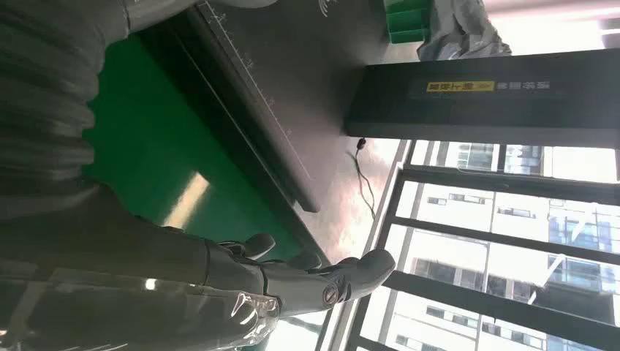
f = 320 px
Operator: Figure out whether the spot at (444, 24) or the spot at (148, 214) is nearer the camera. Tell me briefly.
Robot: The nearer one is the spot at (148, 214).
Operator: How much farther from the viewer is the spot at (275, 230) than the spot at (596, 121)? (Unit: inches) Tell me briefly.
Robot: 7.3 inches more distance.
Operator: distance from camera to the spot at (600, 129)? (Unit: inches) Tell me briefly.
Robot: About 14.2 inches.
